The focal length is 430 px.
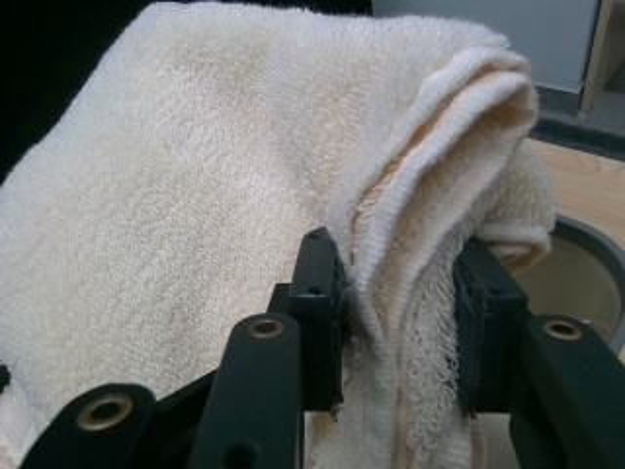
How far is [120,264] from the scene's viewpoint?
10.9 cm

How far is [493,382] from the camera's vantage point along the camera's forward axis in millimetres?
75

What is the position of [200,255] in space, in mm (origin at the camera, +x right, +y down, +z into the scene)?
(-27, 5, 105)

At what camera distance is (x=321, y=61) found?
9.4 centimetres

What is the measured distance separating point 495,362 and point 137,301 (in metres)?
0.080

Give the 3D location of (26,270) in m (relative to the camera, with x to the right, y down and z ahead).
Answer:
(-0.075, 0.010, 0.119)

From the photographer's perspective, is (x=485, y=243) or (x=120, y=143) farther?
(x=120, y=143)

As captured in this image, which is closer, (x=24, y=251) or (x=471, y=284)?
(x=471, y=284)

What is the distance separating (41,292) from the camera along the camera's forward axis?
115mm

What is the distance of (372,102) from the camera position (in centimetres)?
8.6

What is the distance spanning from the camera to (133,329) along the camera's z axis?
0.335ft

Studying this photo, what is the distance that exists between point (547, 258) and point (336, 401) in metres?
0.171

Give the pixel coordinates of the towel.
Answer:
(231, 184)

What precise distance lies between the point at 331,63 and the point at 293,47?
0.012 meters

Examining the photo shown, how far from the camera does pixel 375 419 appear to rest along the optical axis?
8.3 centimetres

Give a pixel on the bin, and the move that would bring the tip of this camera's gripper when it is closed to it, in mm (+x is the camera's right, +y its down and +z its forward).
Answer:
[612, 264], offset (109, 7, 59)

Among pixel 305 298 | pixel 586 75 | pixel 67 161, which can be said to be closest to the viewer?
pixel 305 298

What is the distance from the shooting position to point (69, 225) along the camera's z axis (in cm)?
11.9
